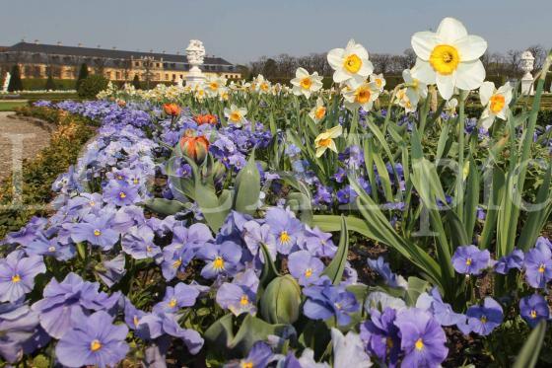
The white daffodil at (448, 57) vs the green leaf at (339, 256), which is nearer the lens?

green leaf

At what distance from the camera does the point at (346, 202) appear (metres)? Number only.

0.973

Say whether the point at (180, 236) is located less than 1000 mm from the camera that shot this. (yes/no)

yes

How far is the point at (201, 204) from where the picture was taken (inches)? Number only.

30.2

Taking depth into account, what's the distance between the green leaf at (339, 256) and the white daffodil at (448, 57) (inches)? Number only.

10.0

